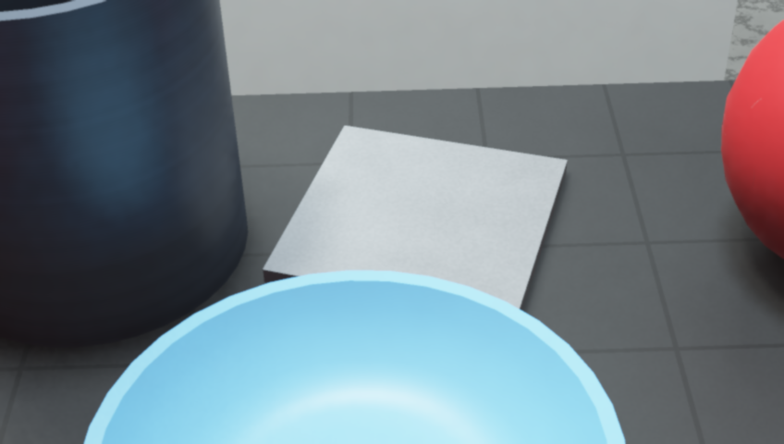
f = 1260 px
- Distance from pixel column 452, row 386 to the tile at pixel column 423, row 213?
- 2.3 in
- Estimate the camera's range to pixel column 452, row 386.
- 9.6 in
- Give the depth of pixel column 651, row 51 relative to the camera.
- 27.1 in
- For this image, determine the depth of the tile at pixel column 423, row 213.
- 11.4 in
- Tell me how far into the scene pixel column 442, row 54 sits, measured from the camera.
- 27.0 in
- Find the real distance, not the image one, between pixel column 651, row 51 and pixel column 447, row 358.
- 18.8 in
